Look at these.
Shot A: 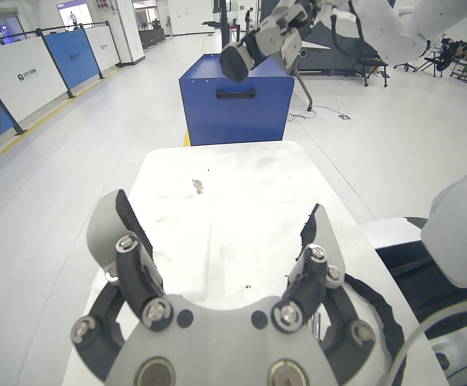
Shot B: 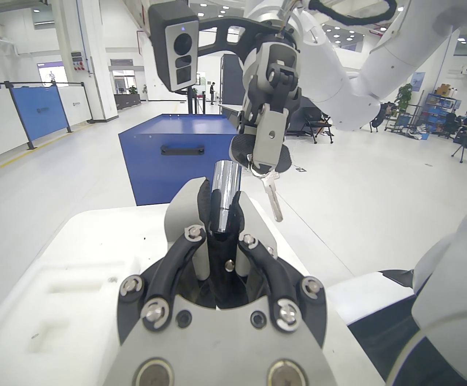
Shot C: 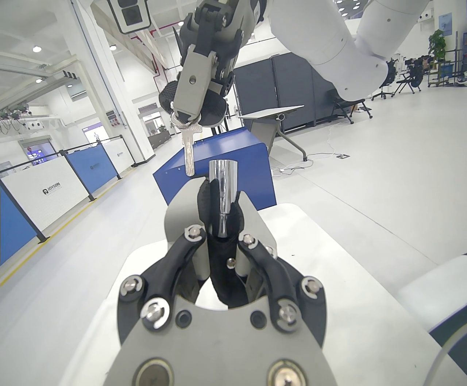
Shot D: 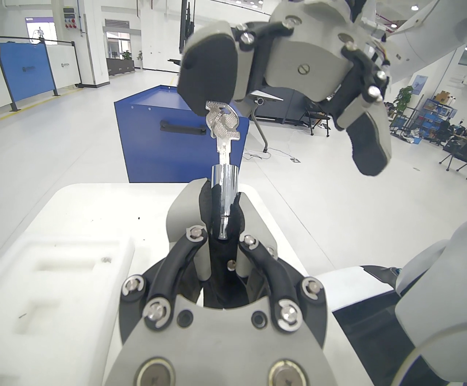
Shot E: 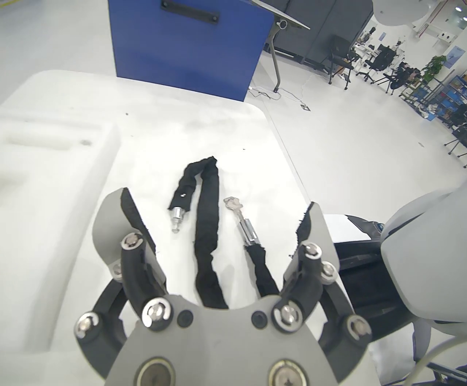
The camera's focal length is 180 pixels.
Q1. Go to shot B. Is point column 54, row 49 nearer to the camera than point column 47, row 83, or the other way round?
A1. point column 47, row 83

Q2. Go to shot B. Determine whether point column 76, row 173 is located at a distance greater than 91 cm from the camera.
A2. yes

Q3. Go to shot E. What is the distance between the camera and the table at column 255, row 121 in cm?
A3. 49 cm

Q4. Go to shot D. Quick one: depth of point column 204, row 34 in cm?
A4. 9 cm

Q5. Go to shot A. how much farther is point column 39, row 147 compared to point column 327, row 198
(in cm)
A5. 157 cm

